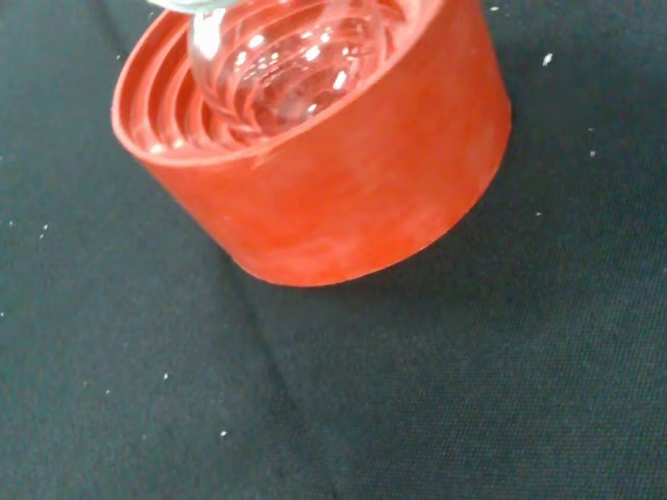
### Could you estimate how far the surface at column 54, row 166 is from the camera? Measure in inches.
The surface at column 54, row 166 sits about 10.4 inches away.

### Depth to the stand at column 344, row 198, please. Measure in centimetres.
Its depth is about 14.1 centimetres.

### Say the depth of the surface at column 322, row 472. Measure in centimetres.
The camera is 14.0 centimetres from the surface at column 322, row 472.

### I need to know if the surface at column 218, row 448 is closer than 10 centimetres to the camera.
No.

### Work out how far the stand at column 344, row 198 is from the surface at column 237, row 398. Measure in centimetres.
That's roughly 5.9 centimetres.

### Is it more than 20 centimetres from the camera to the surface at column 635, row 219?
No.

